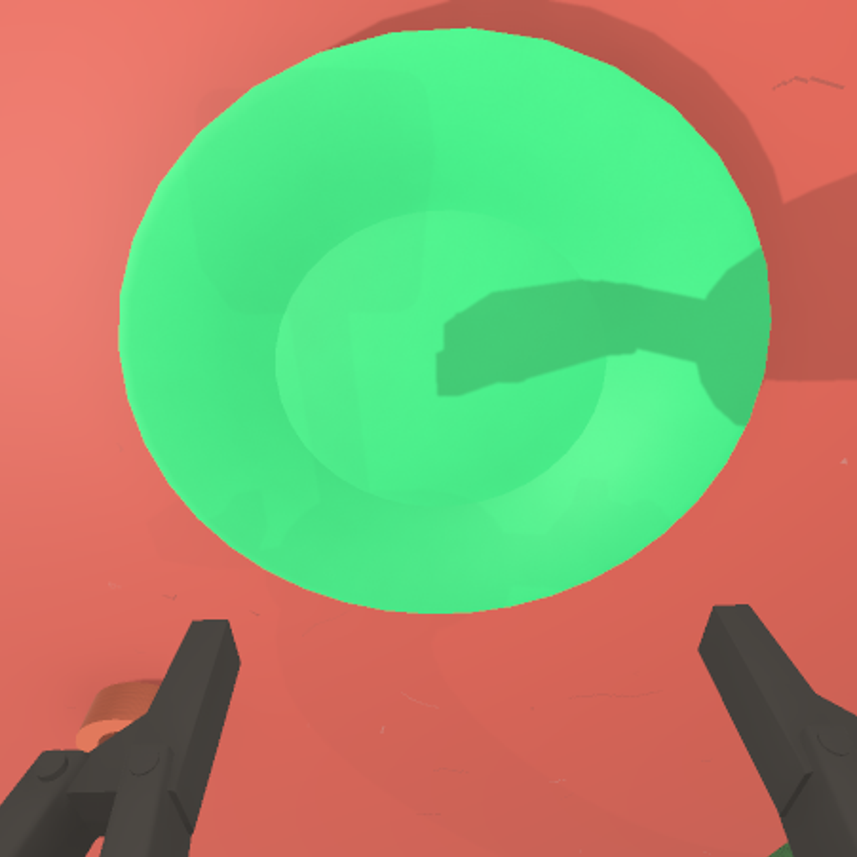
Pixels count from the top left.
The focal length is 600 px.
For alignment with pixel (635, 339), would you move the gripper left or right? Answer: right
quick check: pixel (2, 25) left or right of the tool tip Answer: left
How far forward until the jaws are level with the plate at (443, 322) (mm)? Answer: approx. 83 millimeters
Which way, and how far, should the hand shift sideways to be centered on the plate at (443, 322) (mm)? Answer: left: 2 millimeters
